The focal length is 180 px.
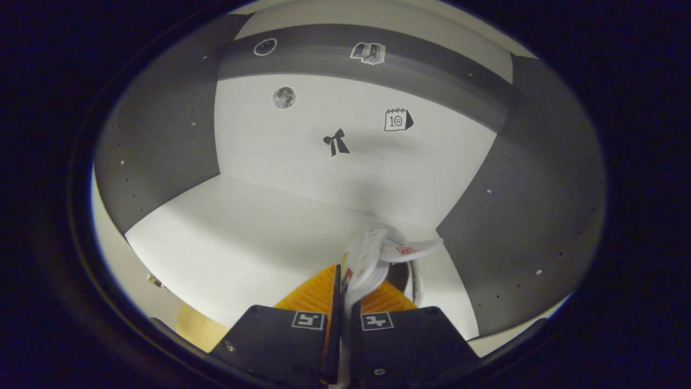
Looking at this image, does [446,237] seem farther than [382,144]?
Yes

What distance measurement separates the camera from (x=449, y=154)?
0.22m

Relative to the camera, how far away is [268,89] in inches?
7.75

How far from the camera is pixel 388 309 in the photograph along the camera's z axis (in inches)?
3.12

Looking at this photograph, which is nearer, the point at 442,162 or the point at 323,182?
the point at 442,162

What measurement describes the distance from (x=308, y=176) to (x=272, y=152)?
81 mm

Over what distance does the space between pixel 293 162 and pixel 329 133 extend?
0.09 meters

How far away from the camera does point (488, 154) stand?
0.20m

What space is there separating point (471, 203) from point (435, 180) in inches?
3.00

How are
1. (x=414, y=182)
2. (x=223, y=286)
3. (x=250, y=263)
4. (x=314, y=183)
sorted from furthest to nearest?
(x=314, y=183), (x=414, y=182), (x=250, y=263), (x=223, y=286)

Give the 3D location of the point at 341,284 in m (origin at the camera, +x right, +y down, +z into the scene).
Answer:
(-0.003, 0.073, 0.114)

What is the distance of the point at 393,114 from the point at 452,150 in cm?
10.8

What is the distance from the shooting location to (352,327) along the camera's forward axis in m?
0.06

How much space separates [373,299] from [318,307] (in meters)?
0.04

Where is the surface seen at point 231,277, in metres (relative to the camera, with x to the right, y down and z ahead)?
(-0.120, 0.094, 0.133)

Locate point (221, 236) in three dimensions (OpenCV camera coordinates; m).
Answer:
(-0.164, 0.057, 0.178)

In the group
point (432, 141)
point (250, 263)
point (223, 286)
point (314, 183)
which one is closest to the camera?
point (223, 286)

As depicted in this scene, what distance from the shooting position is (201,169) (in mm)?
248

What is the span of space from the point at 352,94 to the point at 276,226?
0.772 ft

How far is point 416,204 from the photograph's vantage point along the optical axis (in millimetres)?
293

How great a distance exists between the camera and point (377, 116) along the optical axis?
210mm

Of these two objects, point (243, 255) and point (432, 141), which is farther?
point (432, 141)

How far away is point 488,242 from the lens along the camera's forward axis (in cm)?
16.4
